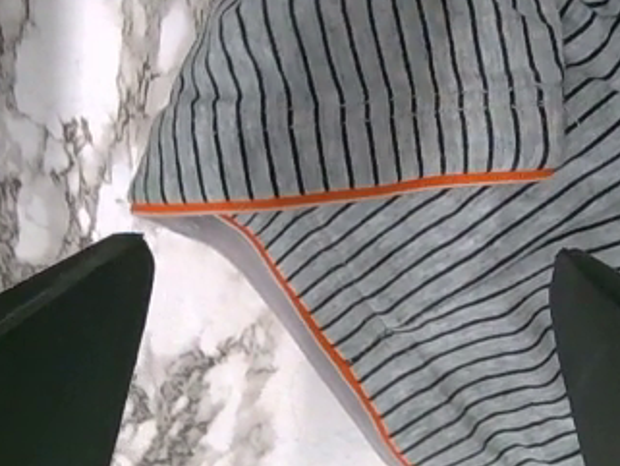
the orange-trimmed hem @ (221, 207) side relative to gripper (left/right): left
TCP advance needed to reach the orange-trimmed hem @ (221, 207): 0.054 meters
